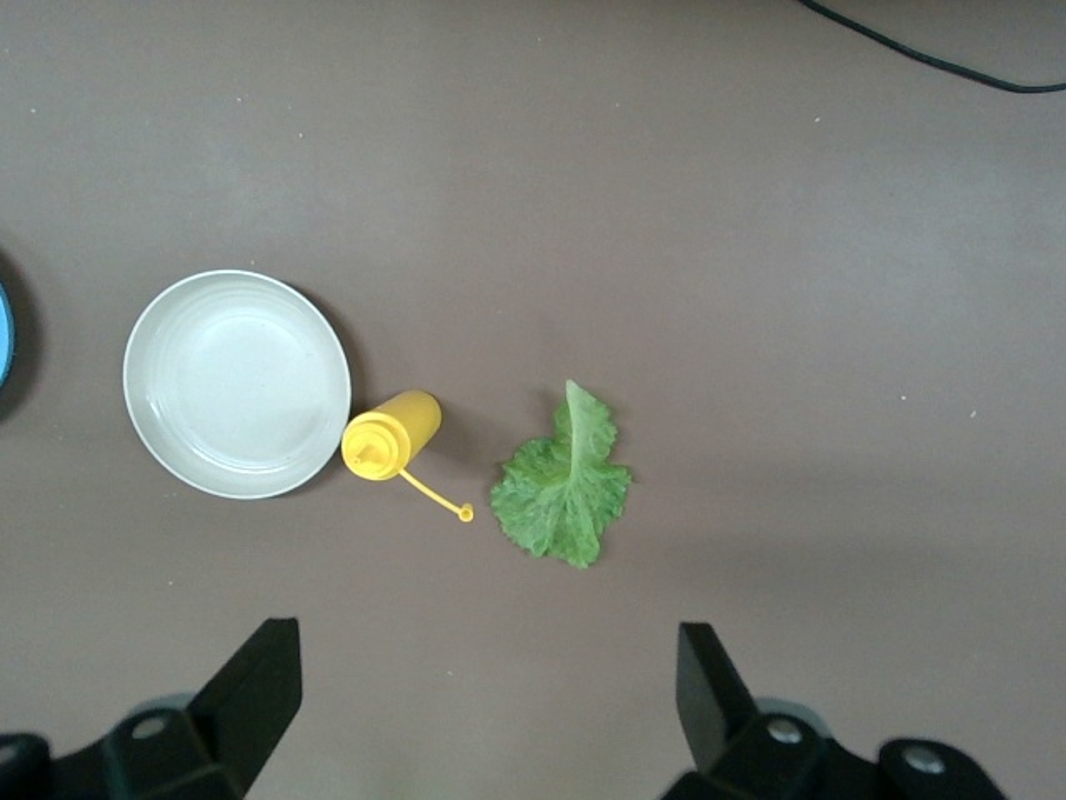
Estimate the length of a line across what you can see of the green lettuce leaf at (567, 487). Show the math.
Physical size ≈ 14.0 cm
Edge pixels: (523, 549), (612, 424)
Size in the image = sqrt((612 - 523)^2 + (549 - 424)^2) = 153 px
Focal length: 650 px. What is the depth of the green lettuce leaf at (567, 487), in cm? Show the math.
Distance = focal length * physical size / size in the image = 650 * 14.0 / 153 = 59.5 cm
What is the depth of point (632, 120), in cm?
53.3
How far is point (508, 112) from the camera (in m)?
0.54
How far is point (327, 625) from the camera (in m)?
0.61
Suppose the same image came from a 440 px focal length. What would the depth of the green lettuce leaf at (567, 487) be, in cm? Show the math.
Distance = focal length * physical size / size in the image = 440 * 14.0 / 153 = 40.3 cm
